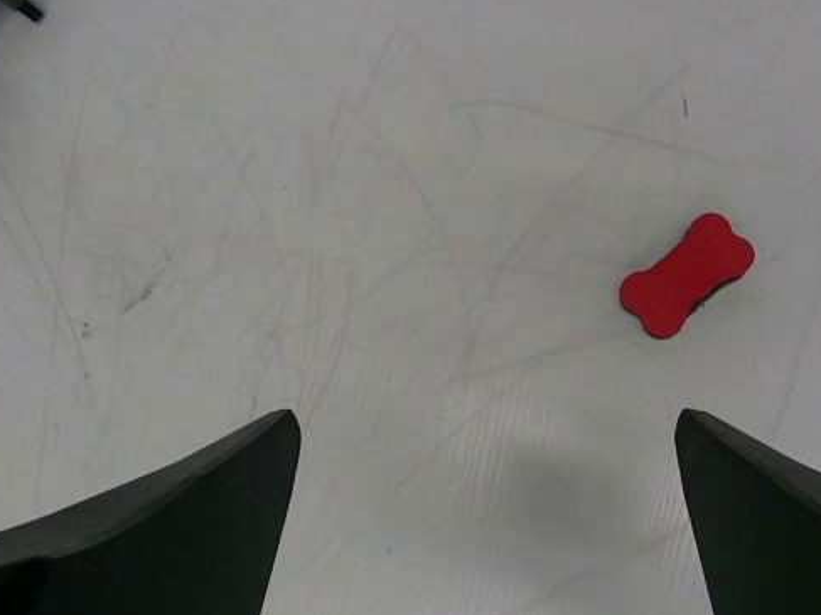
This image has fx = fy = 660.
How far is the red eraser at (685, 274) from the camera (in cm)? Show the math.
Actual size ≈ 6.9 cm
Edge pixels: (638, 316), (735, 232)
Size in the image = sqrt((735 - 638)^2 + (316 - 232)^2) = 128 px
Distance from the camera = focal length * actual size / size in the image = 660 * 6.9 / 128 = 35.6 cm
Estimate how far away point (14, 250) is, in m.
0.443
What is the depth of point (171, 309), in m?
0.417
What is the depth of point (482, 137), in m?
0.402
